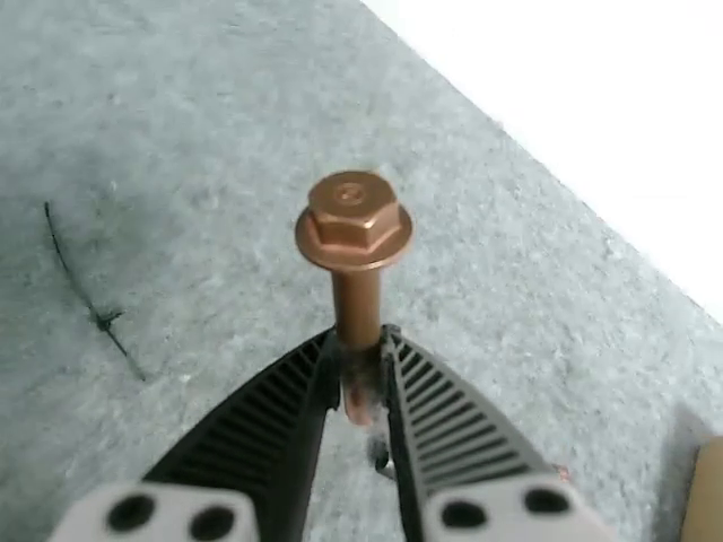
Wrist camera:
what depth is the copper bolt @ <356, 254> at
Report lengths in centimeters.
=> 10.0 cm.
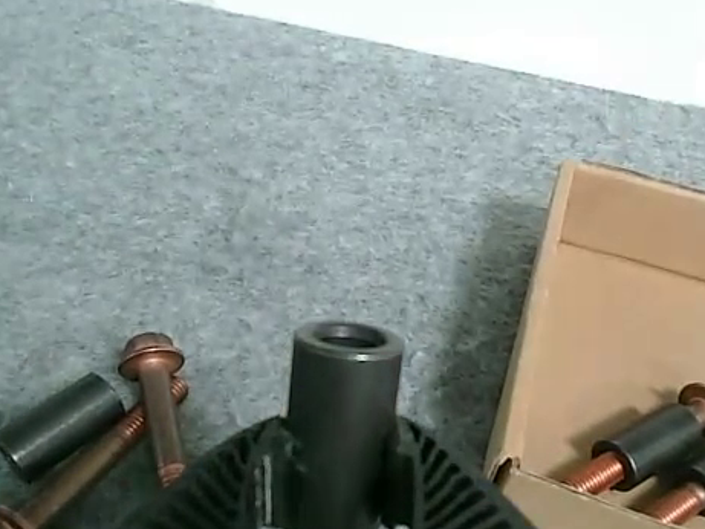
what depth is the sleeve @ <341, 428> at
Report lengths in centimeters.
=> 12.0 cm.
